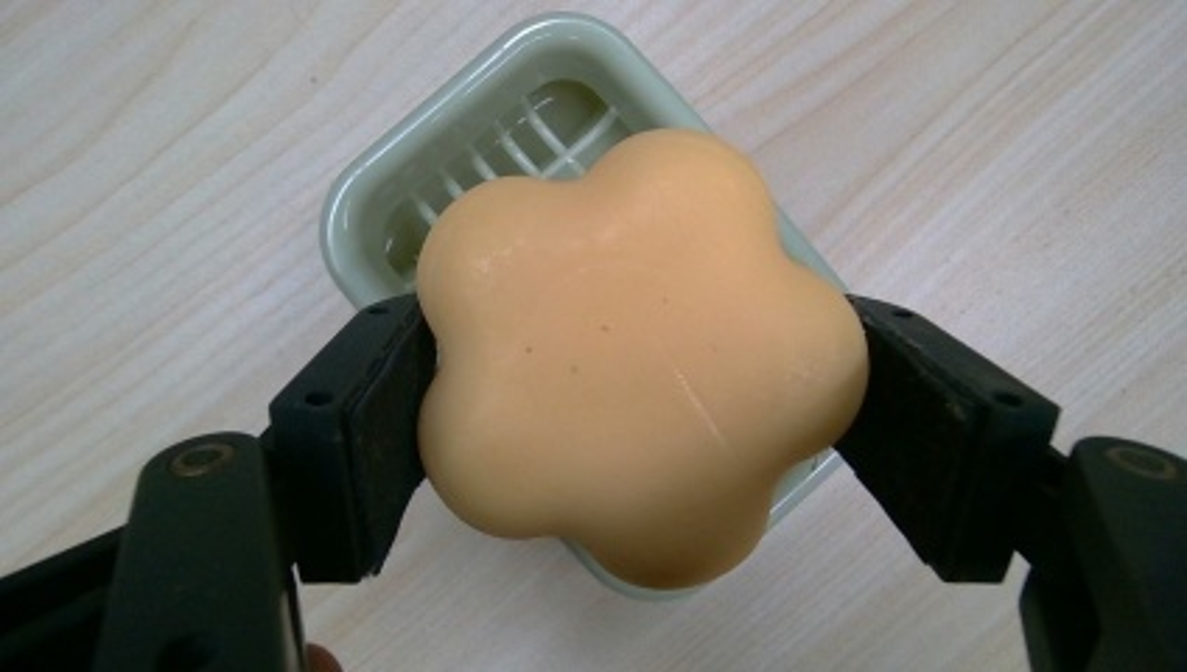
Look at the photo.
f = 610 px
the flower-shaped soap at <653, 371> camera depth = 3.1 in
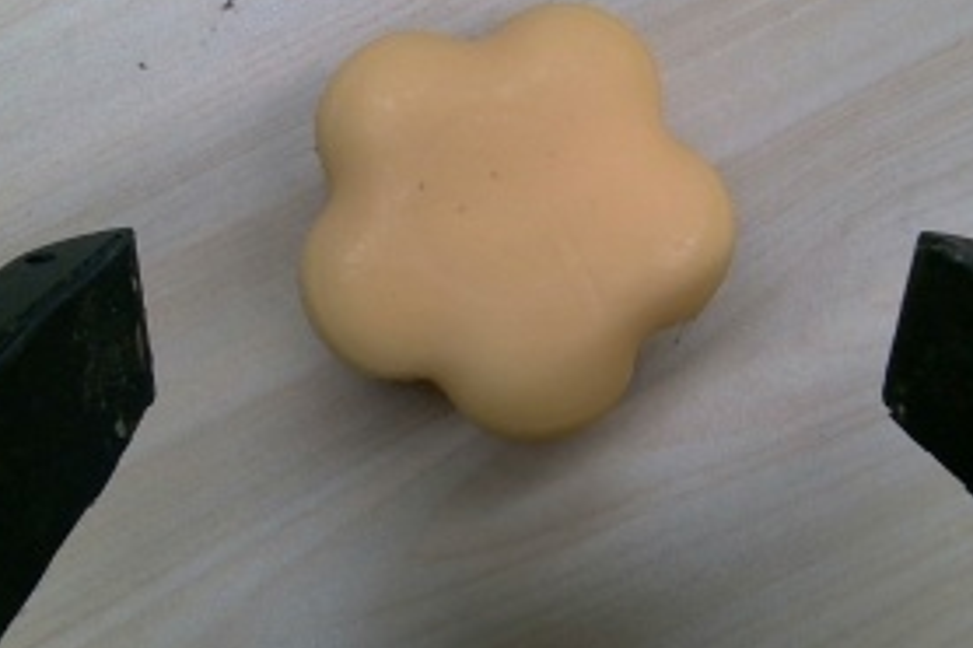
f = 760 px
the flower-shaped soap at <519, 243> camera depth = 4.1 in
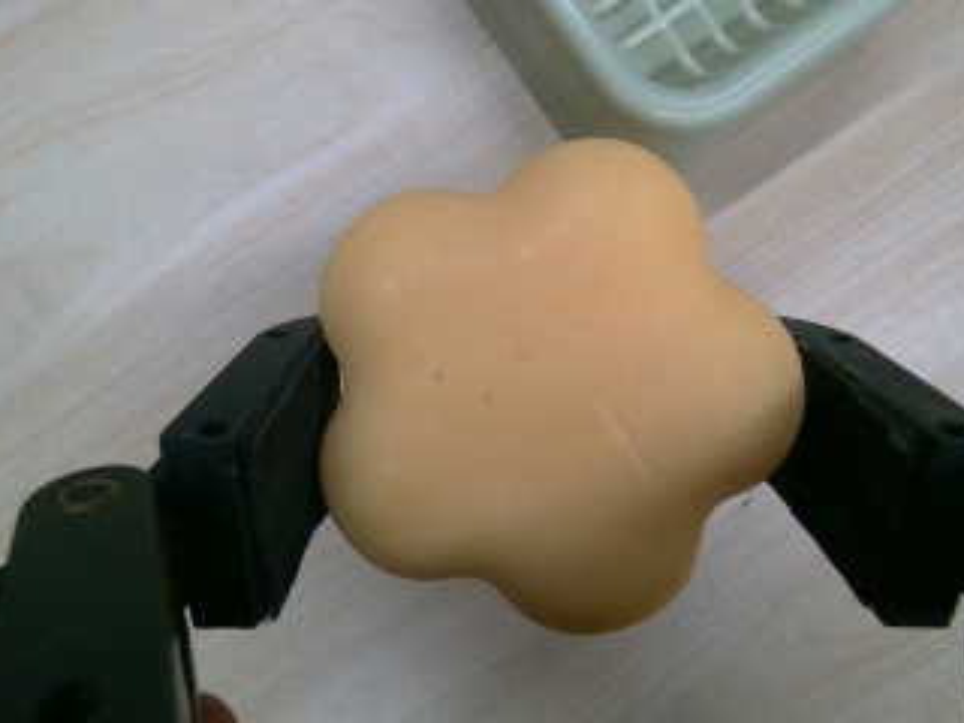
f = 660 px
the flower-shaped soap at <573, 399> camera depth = 3.1 in
